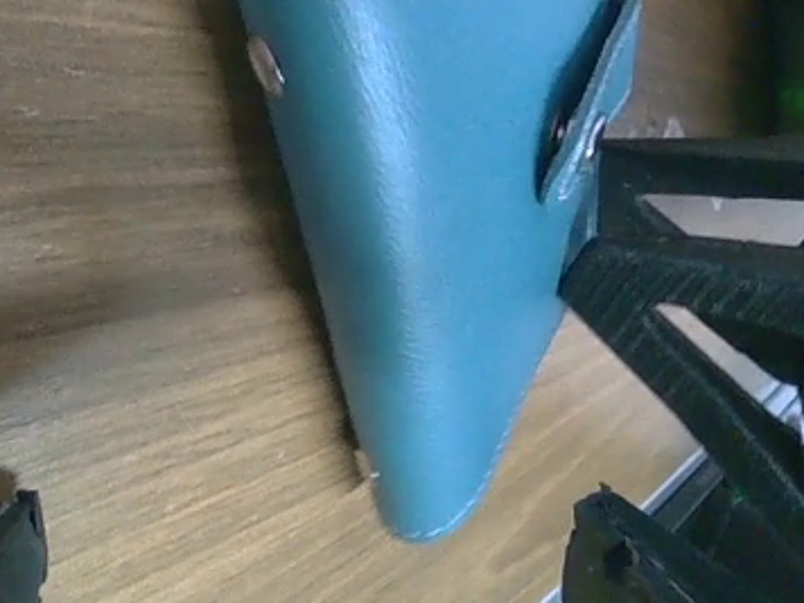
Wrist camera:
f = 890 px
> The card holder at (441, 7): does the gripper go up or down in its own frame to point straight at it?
up
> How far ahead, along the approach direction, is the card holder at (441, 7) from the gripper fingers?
about 2.4 cm
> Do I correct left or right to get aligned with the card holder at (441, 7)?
right
